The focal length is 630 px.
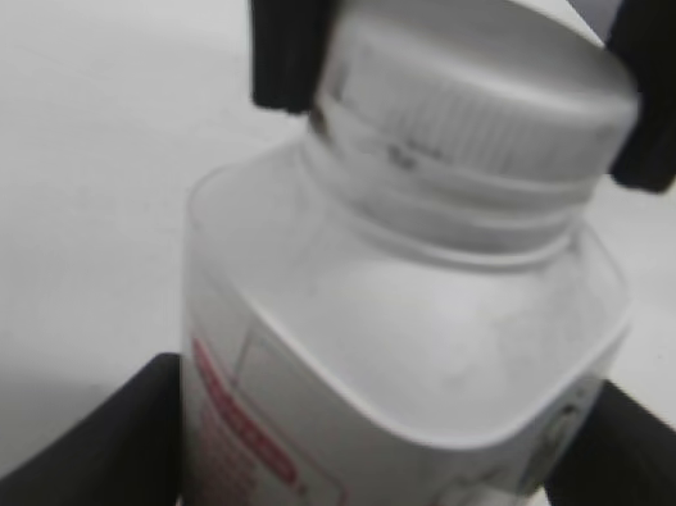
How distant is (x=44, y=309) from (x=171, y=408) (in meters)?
0.094

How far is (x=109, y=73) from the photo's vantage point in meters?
0.300

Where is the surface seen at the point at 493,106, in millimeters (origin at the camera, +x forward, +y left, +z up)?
(76, -19, 18)

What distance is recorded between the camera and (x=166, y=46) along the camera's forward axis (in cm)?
33.6

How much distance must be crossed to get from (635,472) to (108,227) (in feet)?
0.595

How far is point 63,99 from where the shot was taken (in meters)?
0.275

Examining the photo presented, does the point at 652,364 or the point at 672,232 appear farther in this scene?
the point at 672,232

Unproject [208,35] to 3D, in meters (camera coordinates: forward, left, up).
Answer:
(0.359, 0.074, 0.125)

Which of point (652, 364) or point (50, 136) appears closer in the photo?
point (652, 364)

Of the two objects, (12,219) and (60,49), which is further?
(60,49)

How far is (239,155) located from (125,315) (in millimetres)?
101

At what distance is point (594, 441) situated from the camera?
9.7 centimetres

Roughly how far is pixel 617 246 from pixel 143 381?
9.14 inches

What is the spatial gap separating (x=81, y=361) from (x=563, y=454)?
126 mm

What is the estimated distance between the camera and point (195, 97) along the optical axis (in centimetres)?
30.0

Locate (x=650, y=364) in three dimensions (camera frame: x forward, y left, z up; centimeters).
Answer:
(22.3, -11.0, -3.9)

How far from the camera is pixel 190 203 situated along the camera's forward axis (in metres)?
0.236

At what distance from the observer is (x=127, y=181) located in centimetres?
23.9

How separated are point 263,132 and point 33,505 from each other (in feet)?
0.749

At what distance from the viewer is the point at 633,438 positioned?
0.088 m

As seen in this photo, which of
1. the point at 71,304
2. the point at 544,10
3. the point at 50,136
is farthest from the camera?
the point at 544,10

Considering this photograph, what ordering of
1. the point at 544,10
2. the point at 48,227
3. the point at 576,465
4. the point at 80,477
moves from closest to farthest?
the point at 80,477 → the point at 576,465 → the point at 48,227 → the point at 544,10

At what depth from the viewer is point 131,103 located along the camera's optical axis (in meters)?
0.283
